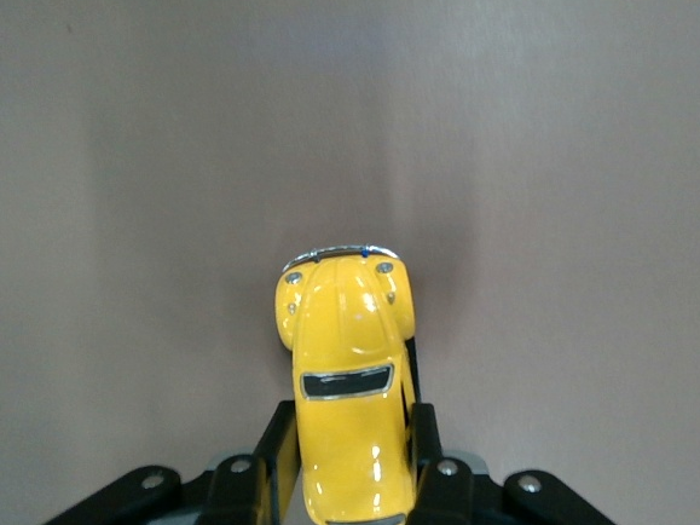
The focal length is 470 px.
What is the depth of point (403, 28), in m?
0.16
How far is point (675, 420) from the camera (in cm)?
17.6
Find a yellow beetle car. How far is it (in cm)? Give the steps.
Pixel: (350, 391)
Opposite edges: (295, 397), (414, 395)
Size in the image = sqrt((414 - 295)**2 + (397 - 395)**2) = 119 px
Real size ~ 3.8 cm
Distance = focal length * real size / size in the image = 470 * 3.8 / 119 = 15.0 cm
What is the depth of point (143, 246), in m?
0.17
